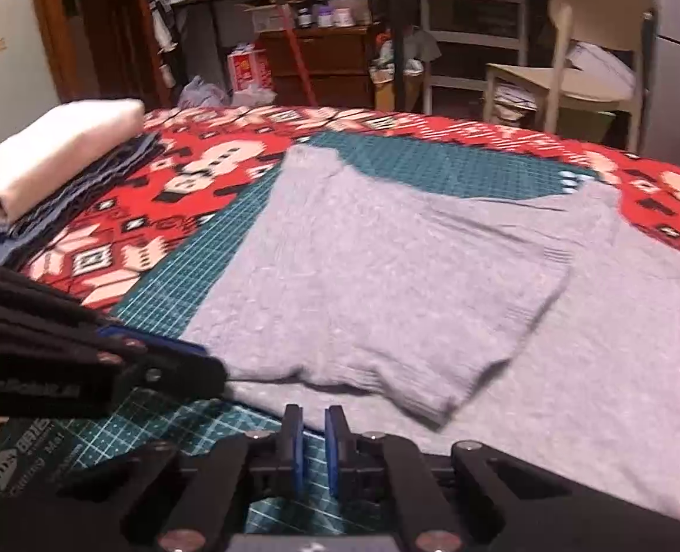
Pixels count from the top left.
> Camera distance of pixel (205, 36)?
218.2cm
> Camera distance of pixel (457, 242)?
25.3cm
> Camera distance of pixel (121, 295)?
26.0cm
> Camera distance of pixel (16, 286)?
13.6cm
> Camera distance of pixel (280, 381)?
18.9cm
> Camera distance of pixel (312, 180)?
30.9cm
